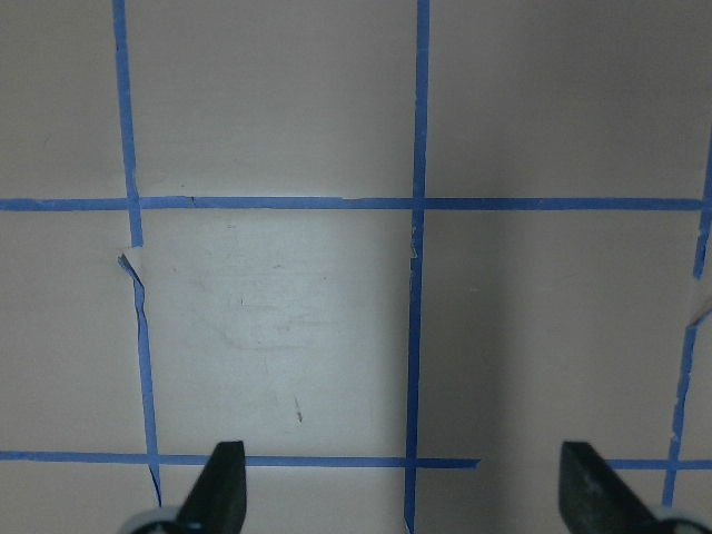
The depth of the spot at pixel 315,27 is 407 mm.
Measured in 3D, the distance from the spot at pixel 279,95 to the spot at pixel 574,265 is 287 mm.
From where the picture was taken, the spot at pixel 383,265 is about 445 mm away.
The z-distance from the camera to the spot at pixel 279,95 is 418 mm.
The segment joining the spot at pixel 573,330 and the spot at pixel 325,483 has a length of 268 mm.
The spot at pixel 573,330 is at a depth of 455 mm.
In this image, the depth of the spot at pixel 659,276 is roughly 444 mm.
